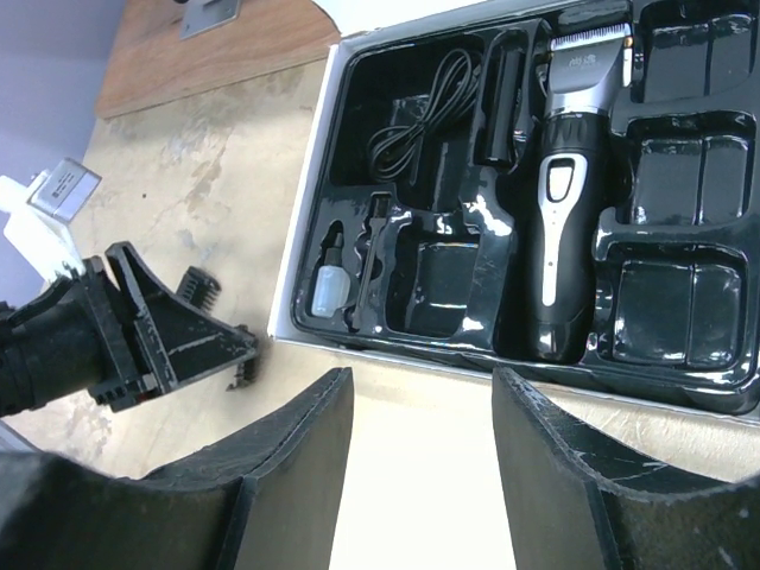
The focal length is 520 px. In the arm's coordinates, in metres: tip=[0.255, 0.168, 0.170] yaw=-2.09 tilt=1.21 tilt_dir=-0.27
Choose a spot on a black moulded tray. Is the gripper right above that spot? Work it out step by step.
Black moulded tray: at (691, 246)
Spot straight below the gripper: (580, 419)
Gap right in the picture ≈ 0.069 m
Gap up in the picture ≈ 0.065 m
Picture right, in the arm's axes = (cos(yaw), sin(yaw)) = (cos(-2.09), sin(-2.09)) = (-0.496, -0.868)
Picture up, in the arm's axes = (-sin(yaw), cos(yaw)) = (0.868, -0.496)
Move = gap right × picture right + gap up × picture up = 0.069 × (-0.496, -0.868) + 0.065 × (0.868, -0.496) = (0.022, -0.092) m
New position = tip + move = (0.255, 0.168) + (0.022, -0.092) = (0.277, 0.076) m
Length of the move = √(0.022² + (-0.092)²) = 0.095 m
Lined up (within 0.02 m)? 0.095 ≥ 0.02, so no
